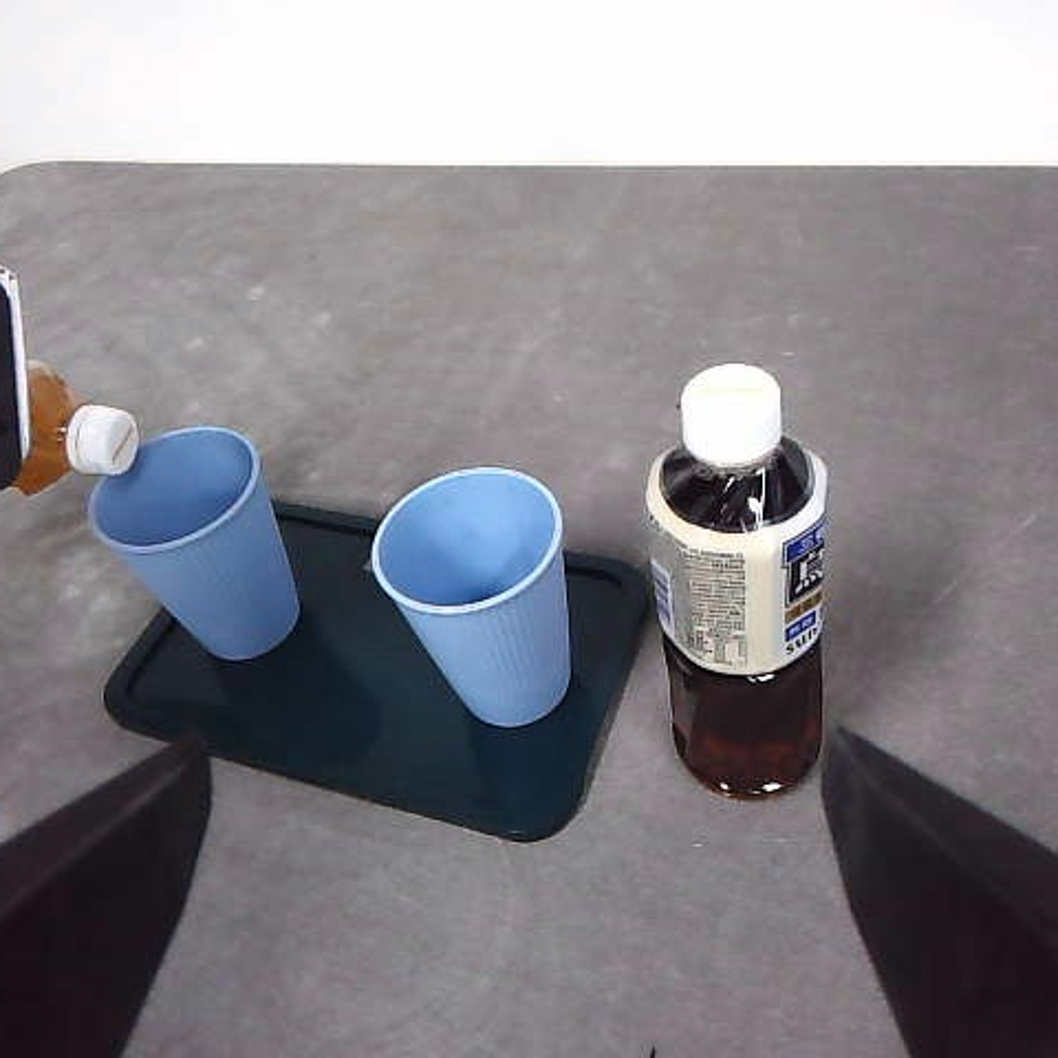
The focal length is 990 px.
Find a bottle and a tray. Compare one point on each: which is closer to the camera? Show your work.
Bottle: at (735, 497), depth ≈ 31.6 cm
Tray: at (349, 710), depth ≈ 49.3 cm
Comparison: 31.6 < 49.3
Answer: bottle
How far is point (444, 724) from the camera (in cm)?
47.9
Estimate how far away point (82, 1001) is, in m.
0.093
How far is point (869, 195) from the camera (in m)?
0.721
